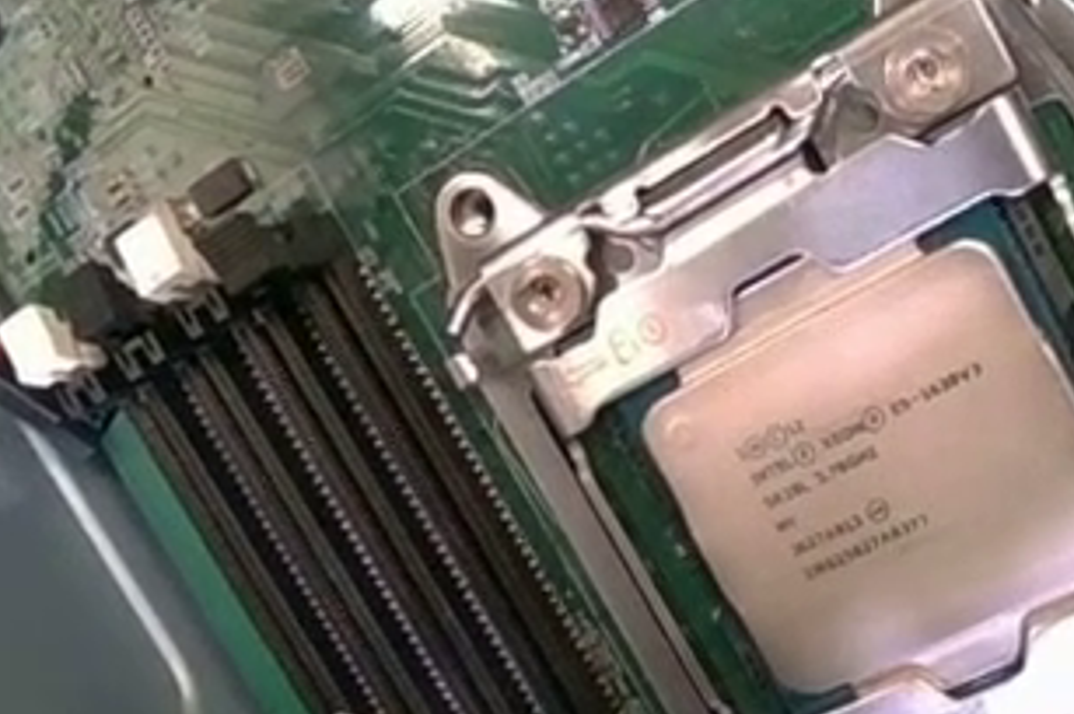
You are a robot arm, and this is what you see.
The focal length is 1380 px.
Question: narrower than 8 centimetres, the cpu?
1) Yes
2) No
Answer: 1

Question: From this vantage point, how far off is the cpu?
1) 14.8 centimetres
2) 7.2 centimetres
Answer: 1

